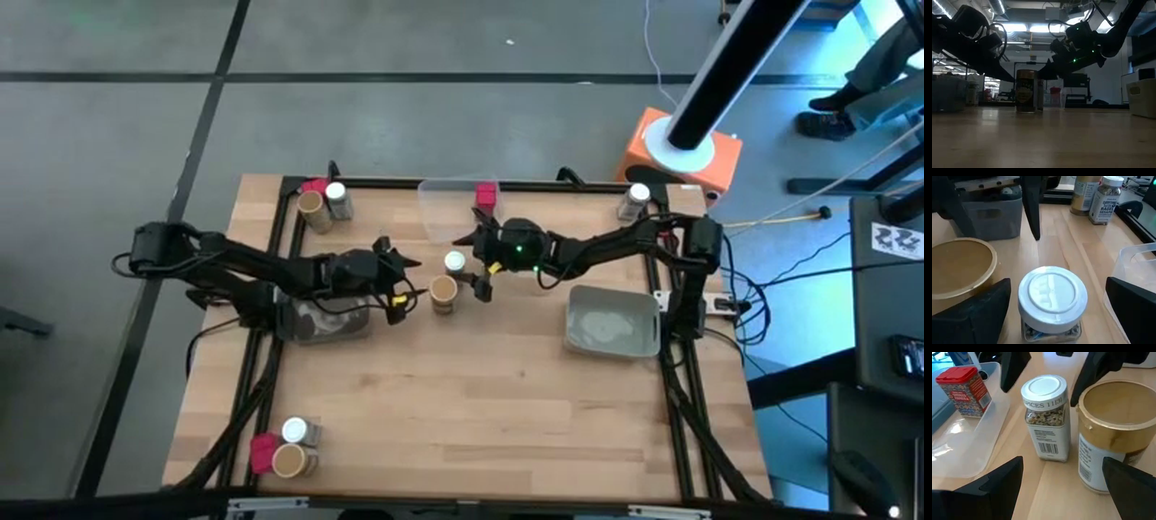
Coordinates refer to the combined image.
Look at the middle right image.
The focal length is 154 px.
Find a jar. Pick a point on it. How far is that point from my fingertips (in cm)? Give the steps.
Where the fingertips would meet: at (1058, 286), depth ≈ 10.9 cm
Jar: at (1052, 294), depth ≈ 9.5 cm
Forward = object depth - fingertip depth = 9.5 - 10.9 = -1.4 cm
Right of the fingertips ≈ -0.5 cm
Down from the fingertips ≈ 0.3 cm
Straight-line distance = √(forward² + right² + down²) = √((-1.4)² + (-0.5)² + 0.3²) = 1.5 cm
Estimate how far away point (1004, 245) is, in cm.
29.6
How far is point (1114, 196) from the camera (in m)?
0.337
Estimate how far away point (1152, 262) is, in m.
0.294
